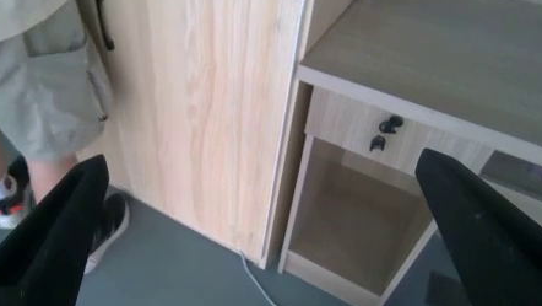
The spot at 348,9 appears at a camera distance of 73.2 centimetres.
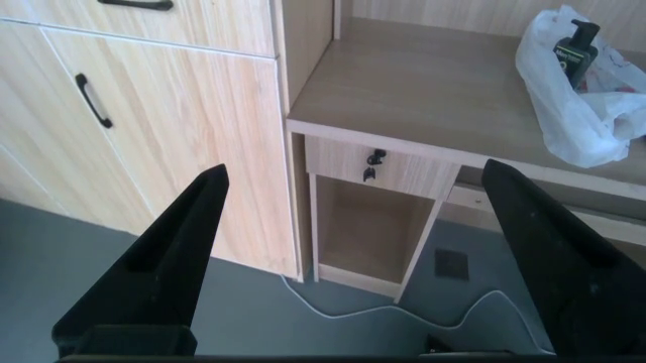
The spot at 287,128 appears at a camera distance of 54.1 centimetres.
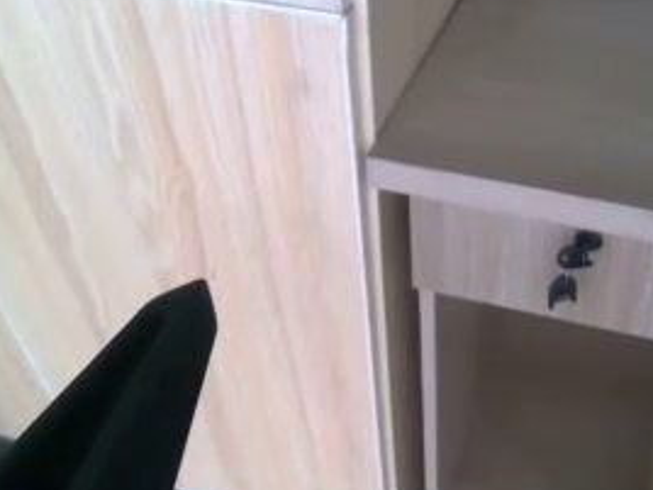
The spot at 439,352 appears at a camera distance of 70.1 centimetres.
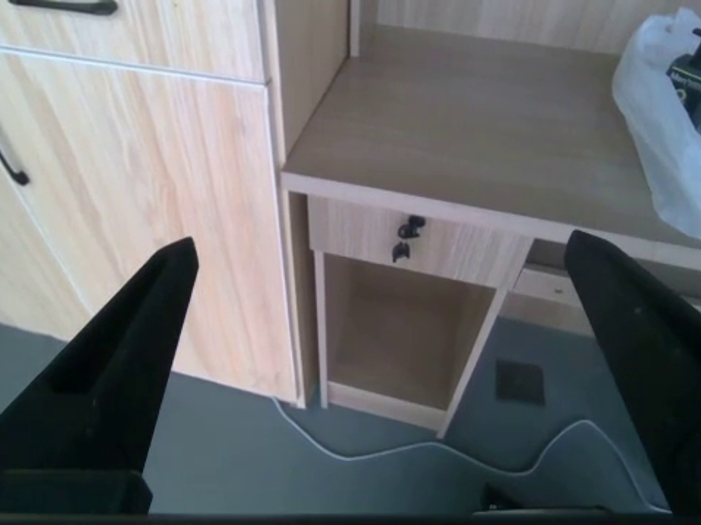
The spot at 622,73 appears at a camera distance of 59.6 centimetres.
